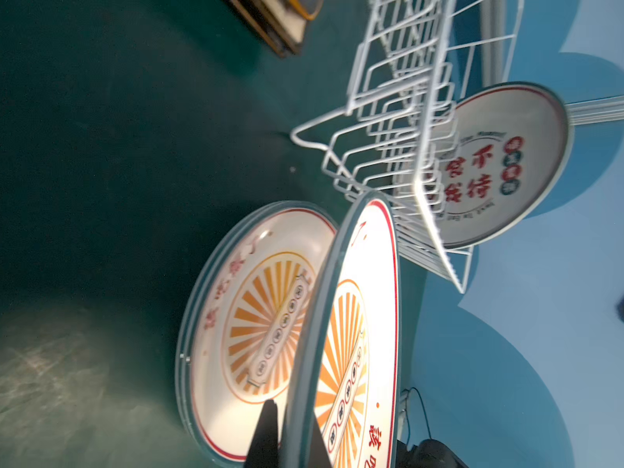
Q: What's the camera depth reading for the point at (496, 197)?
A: 12.5 inches
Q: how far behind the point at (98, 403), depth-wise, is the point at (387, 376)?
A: 3.4 inches
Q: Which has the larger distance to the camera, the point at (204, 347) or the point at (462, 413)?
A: the point at (462, 413)
